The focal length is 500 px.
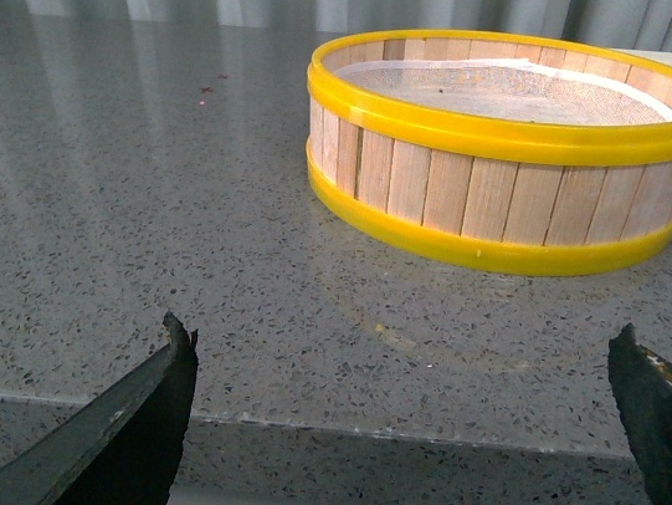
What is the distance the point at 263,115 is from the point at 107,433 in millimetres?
355

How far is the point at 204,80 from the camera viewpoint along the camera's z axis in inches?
18.99

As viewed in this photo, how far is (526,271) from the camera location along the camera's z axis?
213 millimetres

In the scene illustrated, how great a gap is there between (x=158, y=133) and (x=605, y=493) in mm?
335

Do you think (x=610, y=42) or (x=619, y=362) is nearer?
(x=619, y=362)

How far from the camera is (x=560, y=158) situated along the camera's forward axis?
18.5 centimetres

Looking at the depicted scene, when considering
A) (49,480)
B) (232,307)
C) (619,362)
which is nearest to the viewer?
(49,480)

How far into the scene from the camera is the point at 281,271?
0.215 m

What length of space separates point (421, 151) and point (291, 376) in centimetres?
10.3

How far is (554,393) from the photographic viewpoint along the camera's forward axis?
160 millimetres

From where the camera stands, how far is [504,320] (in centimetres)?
19.0

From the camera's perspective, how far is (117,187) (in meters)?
0.281

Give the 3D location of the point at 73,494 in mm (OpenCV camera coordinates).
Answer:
(-33, 31, 64)

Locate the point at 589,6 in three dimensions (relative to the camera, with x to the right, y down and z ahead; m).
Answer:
(0.359, -0.348, 0.682)

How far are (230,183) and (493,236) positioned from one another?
0.155 metres

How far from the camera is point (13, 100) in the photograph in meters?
0.413

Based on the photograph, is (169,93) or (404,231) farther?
(169,93)

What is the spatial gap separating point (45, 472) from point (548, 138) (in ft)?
0.594

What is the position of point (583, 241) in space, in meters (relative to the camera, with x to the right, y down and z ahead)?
(0.106, -0.005, 0.207)

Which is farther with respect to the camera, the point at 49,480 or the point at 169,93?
the point at 169,93

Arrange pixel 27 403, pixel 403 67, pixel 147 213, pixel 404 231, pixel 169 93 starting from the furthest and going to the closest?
1. pixel 169 93
2. pixel 403 67
3. pixel 147 213
4. pixel 404 231
5. pixel 27 403

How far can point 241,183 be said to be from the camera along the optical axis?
29.0cm

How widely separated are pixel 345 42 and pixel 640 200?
0.202 meters
